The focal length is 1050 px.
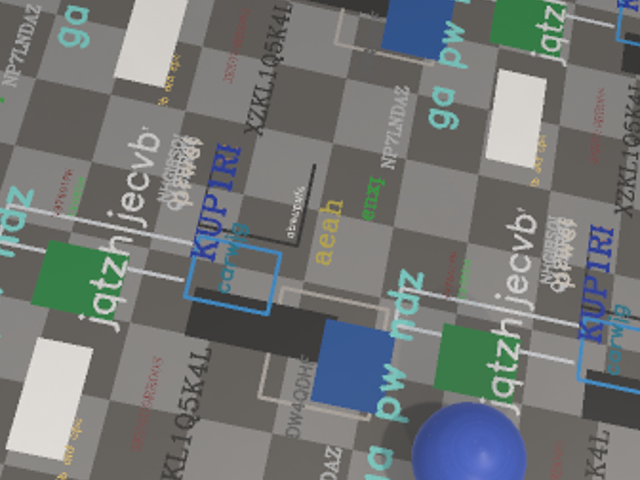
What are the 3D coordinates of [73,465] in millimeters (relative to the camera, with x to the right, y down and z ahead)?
(-93, 85, 393)

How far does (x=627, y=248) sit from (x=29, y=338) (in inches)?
9.85

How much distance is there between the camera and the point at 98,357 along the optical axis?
409mm

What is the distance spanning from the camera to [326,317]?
423 millimetres

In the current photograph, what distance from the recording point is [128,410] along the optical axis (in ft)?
1.321

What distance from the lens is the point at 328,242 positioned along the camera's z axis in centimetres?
43.5

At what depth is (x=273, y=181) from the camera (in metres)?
0.443

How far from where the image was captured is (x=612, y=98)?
1.550 feet

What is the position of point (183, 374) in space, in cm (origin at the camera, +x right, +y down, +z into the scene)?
(-5.3, 5.3, 41.0)

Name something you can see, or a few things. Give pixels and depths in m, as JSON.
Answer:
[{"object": "ball", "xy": [469, 460], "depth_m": 0.364}]

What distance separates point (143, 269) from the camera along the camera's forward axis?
42.4 centimetres

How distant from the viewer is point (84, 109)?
44.7 cm
